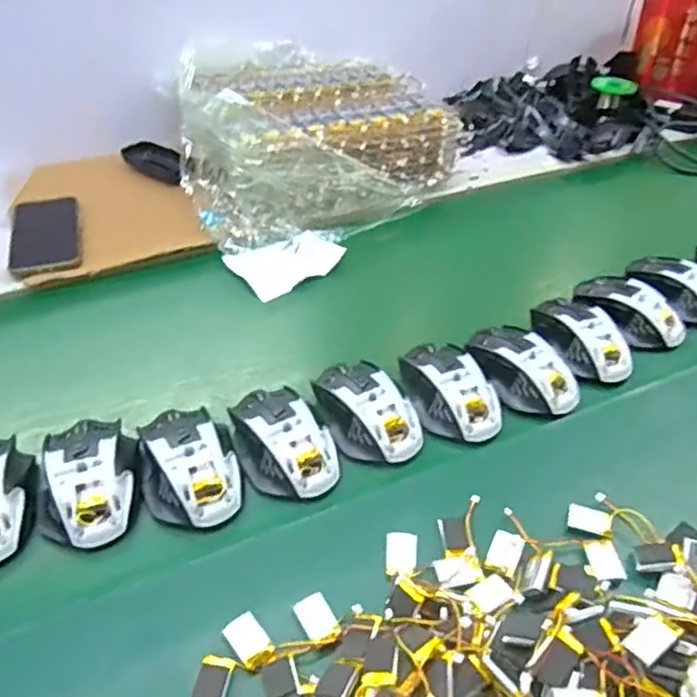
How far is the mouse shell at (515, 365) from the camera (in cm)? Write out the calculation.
Edges: (496, 327), (557, 416)
Real span: about 10.0 cm
Apparent span = sqrt((557 - 496)^2 + (416 - 327)^2) = 108 px
Focal length: about 650 px
Depth = focal length * real span / apparent span = 650 * 10.0 / 108 = 60.2 cm
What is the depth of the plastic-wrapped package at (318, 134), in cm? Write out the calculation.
Edges: (181, 143), (459, 143)
Real span: about 37.4 cm
Apparent span = 459 - 181 = 278 px
Depth = focal length * real span / apparent span = 650 * 37.4 / 278 = 87.4 cm
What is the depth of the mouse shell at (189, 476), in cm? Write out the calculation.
Edges: (202, 407), (202, 529)
Real span: about 9.7 cm
Apparent span = 529 - 407 = 122 px
Depth = focal length * real span / apparent span = 650 * 9.7 / 122 = 51.7 cm
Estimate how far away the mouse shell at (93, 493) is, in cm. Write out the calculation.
Edges: (88, 419), (88, 551)
Real span: about 10.0 cm
Apparent span = 551 - 419 = 132 px
Depth = focal length * real span / apparent span = 650 * 10.0 / 132 = 49.2 cm
